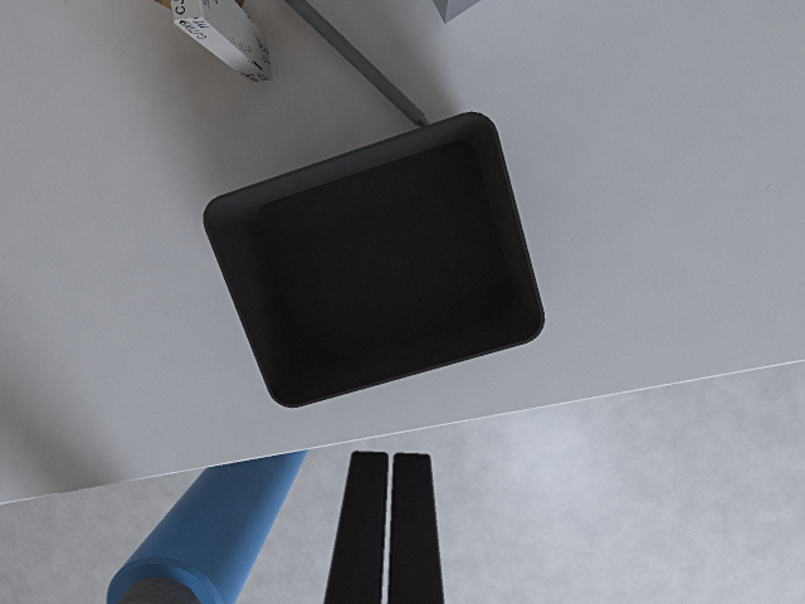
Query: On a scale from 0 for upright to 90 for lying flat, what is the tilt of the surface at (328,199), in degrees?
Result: 90 degrees
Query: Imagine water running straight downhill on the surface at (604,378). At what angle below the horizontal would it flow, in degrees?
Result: 0 degrees
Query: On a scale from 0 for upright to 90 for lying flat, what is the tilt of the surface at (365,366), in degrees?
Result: 0 degrees
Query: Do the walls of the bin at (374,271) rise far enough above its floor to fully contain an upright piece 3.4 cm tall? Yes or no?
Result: yes
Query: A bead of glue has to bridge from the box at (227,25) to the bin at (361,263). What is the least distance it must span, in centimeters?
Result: 6.5 cm
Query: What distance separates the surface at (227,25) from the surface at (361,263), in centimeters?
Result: 14.1 cm
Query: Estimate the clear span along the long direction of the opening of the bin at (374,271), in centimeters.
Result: 14.4 cm
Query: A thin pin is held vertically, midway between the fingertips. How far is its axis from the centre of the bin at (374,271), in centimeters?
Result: 4.0 cm
